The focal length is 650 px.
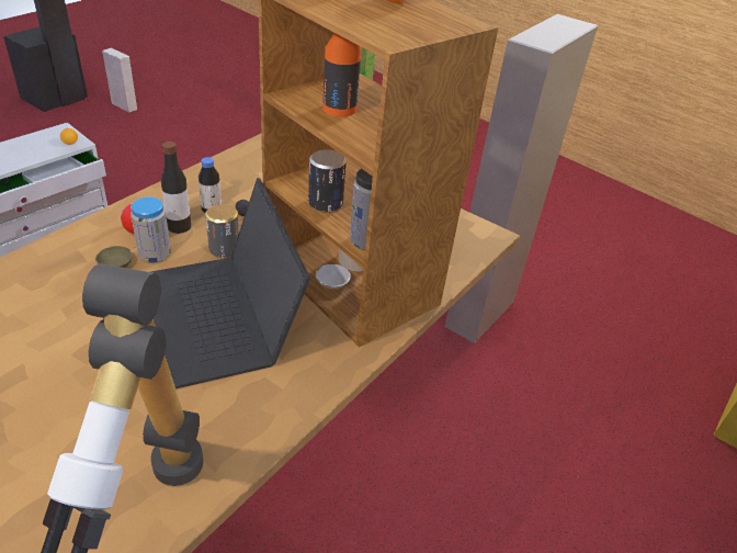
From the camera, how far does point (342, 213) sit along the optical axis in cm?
135.9

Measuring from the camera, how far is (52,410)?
1173mm

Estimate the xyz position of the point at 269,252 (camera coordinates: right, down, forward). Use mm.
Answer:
(-205, -49, 1341)

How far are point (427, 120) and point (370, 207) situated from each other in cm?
17.7

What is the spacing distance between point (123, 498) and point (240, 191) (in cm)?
93.9

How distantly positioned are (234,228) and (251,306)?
0.703ft

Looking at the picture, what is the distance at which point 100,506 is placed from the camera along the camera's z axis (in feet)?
2.404

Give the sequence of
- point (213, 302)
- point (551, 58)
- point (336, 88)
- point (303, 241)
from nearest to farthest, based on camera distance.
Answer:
1. point (336, 88)
2. point (213, 302)
3. point (303, 241)
4. point (551, 58)

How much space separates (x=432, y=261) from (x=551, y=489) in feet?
4.112

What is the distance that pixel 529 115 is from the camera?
2103 mm

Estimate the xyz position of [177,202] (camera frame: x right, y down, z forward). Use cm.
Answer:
(-46.0, -17.8, 155.3)

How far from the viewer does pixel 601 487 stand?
7.439 ft

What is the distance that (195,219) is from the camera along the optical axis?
166.0 centimetres

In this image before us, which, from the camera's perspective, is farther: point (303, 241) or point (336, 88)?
point (303, 241)

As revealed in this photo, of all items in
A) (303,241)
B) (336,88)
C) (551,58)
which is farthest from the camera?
(551,58)

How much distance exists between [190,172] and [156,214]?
0.423 m

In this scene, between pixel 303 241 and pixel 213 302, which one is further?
pixel 303 241

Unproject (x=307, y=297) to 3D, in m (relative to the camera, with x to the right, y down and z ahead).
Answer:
(-0.138, 0.048, 1.468)

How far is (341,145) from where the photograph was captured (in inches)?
45.83

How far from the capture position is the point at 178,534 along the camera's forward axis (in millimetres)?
1017

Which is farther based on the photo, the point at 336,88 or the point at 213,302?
the point at 213,302

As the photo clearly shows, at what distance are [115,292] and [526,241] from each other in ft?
7.078

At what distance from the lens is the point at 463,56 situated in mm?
1075
